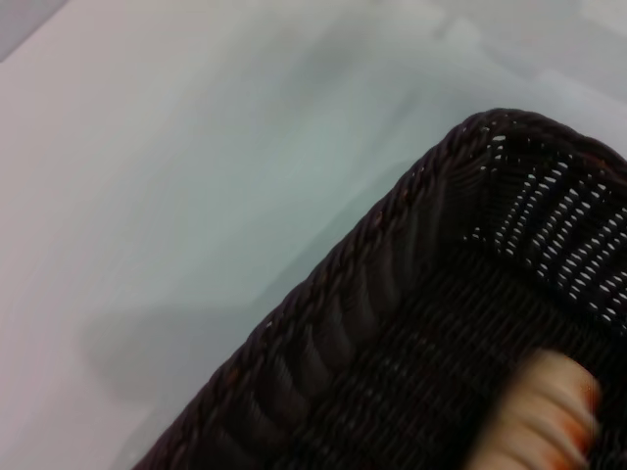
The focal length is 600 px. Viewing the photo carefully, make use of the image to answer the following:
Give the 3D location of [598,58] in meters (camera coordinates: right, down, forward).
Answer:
(0.200, -0.123, 0.414)

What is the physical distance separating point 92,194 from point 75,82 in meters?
0.10

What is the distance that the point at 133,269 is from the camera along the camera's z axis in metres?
0.38

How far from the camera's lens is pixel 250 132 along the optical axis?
1.379 feet

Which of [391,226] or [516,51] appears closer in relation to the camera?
[391,226]

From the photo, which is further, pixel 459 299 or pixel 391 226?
pixel 459 299

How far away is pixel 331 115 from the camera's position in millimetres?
418

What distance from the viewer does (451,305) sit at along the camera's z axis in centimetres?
34.3

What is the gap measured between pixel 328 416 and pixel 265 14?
0.996 ft

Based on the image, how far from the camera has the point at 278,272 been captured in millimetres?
375

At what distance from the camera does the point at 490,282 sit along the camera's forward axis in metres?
0.35

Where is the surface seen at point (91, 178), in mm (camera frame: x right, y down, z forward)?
(-148, -41, 414)

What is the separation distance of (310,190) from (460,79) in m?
0.13

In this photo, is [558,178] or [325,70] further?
[325,70]

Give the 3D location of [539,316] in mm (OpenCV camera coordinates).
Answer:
(131, 45, 339)

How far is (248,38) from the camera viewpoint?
452 millimetres

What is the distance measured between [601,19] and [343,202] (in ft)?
0.75

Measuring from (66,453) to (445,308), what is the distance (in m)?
0.23

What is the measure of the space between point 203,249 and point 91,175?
0.10 metres

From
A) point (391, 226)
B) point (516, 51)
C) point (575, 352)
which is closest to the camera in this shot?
point (391, 226)

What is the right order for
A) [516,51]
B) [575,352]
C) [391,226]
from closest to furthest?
[391,226] < [575,352] < [516,51]

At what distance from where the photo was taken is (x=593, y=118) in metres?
0.39

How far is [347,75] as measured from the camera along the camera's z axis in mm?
429
